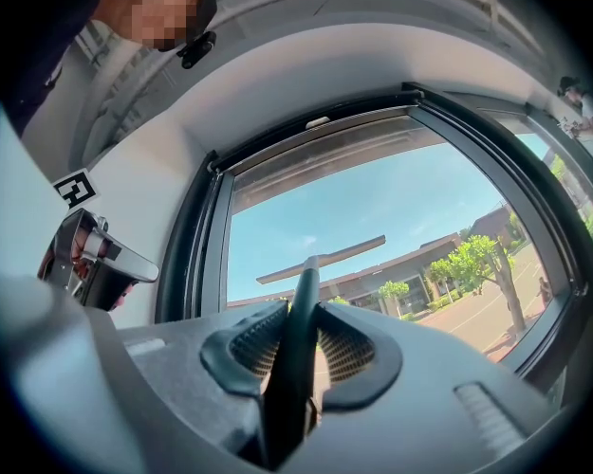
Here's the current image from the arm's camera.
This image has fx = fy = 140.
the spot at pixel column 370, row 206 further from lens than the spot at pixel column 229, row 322 yes
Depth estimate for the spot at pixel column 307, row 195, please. It's 432 millimeters away.
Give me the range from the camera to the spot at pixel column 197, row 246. The depth is 303 millimeters.
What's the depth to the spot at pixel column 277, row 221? Roughly 434 millimeters from the viewpoint.
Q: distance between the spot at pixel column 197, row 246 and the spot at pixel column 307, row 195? That's roughly 330 millimeters.
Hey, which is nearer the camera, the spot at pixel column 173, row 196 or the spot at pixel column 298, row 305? Closer: the spot at pixel column 298, row 305
